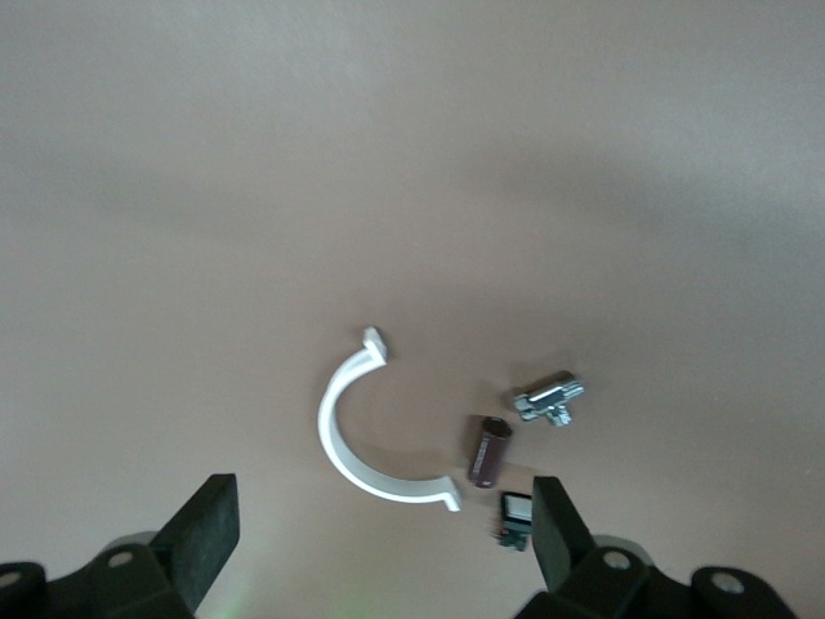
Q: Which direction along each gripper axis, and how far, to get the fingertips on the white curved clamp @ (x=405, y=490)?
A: Left 0.001 meters, down 0.136 meters, forward 0.309 meters.
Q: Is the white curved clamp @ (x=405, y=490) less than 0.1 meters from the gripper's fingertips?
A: No.
